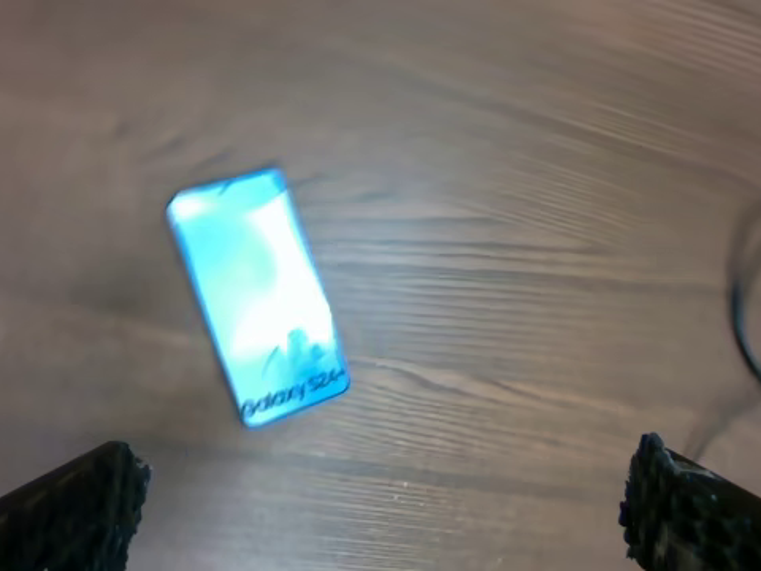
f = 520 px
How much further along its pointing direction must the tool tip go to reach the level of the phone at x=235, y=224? 9.7 in
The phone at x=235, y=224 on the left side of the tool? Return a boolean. true
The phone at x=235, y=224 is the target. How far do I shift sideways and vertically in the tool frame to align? left 3.9 in / down 1.5 in
